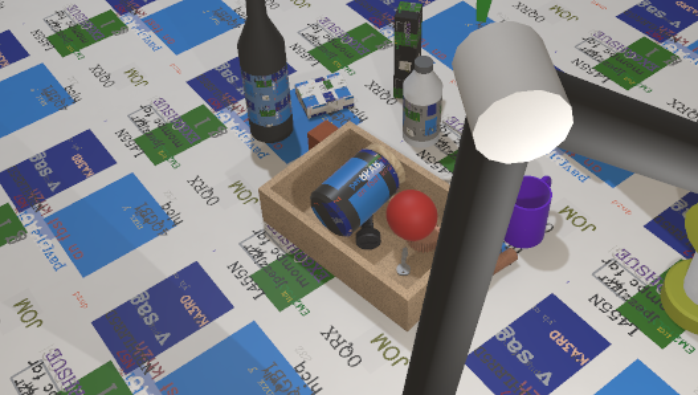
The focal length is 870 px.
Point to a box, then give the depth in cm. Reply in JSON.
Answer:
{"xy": [323, 94], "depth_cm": 151.9}

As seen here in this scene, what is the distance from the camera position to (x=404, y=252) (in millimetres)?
1309

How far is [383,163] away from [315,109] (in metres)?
0.27

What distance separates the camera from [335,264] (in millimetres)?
1266

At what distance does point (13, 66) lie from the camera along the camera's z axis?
5.384 ft

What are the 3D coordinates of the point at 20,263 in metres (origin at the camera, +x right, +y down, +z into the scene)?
(-0.503, 0.100, 1.325)

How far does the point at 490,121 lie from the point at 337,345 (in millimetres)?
734

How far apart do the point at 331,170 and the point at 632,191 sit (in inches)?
18.82

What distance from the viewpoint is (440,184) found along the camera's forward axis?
4.277 feet

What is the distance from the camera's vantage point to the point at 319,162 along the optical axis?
1.38 m

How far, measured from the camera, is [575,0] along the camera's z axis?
1719 mm

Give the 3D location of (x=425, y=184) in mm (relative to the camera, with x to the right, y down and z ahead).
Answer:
(117, -19, 1327)

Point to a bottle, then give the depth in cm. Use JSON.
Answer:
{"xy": [421, 105], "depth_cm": 138.9}

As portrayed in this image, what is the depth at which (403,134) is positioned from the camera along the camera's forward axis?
1.47m

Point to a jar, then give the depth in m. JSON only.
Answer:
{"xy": [358, 190], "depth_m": 1.258}

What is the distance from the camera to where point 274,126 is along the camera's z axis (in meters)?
1.45

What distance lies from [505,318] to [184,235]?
1.647 feet
